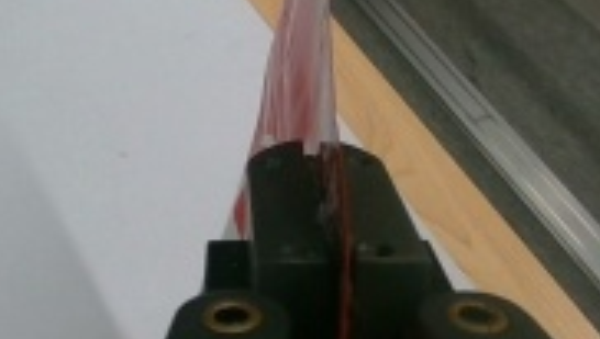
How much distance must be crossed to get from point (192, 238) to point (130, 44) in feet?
0.460

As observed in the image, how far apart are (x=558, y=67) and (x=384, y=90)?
1.128 m

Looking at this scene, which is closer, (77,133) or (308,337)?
(308,337)

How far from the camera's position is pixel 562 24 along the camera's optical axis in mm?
1579

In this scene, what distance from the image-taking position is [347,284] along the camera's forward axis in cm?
8.0

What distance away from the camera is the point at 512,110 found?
1.408 metres

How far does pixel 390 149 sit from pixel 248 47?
11.1 cm

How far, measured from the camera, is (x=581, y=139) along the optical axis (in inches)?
55.14

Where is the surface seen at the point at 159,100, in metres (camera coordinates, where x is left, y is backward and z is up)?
(0.083, -0.419, 0.041)

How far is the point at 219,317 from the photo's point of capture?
0.241 ft

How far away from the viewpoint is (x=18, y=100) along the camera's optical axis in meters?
0.397

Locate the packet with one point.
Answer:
(308, 31)

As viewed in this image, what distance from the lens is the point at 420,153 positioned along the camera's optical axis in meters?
0.464

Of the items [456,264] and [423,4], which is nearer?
[456,264]

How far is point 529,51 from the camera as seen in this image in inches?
59.36

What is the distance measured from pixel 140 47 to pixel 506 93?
1109mm

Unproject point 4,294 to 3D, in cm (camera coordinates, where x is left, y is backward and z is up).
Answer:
(14.2, -33.6, -6.0)

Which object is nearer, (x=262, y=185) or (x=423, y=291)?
(x=423, y=291)
